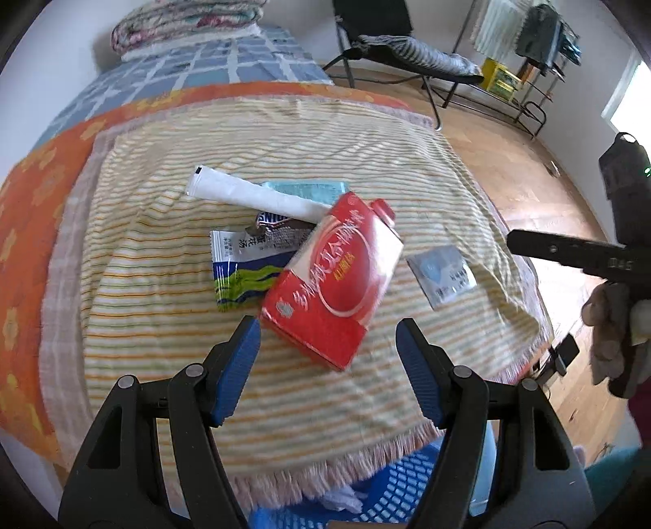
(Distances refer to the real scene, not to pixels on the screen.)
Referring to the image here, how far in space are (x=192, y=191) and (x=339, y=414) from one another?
0.213 m

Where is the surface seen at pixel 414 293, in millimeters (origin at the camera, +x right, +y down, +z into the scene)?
(87, 36, 236)

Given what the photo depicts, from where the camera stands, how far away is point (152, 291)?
180 millimetres

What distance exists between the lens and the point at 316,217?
0.222 m

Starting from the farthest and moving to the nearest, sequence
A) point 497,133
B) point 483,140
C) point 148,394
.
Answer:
1. point 497,133
2. point 483,140
3. point 148,394

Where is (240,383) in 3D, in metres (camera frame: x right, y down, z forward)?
(-0.033, 0.049, 0.084)

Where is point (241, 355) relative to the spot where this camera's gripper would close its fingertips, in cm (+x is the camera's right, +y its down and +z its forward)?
(-3.3, 0.4, -4.1)

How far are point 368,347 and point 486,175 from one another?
1216 mm

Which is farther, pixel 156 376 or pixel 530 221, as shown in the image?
pixel 530 221

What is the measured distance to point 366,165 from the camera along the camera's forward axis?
0.316 meters

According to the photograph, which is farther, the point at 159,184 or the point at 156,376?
the point at 159,184

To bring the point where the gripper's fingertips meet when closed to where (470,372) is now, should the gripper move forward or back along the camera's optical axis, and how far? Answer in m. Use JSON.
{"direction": "back", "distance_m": 0.060}

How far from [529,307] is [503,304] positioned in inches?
2.96

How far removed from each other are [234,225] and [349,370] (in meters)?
0.168

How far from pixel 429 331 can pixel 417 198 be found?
17.4 centimetres

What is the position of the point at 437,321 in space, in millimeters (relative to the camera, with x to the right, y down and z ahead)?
(110, 64, 226)

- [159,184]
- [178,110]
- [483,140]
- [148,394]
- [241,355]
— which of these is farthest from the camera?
[483,140]

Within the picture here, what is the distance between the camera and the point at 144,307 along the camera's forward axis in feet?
0.563

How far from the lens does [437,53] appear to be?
660 millimetres

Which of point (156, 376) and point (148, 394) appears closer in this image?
point (148, 394)

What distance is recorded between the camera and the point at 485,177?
1010mm

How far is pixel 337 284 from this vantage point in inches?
7.38

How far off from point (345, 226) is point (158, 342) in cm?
18.4

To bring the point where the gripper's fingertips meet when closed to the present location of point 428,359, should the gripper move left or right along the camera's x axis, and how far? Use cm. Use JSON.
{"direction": "right", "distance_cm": 3.8}

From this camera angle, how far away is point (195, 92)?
0.380m

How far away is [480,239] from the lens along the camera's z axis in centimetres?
30.4

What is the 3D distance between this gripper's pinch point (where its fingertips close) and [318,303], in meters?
0.046
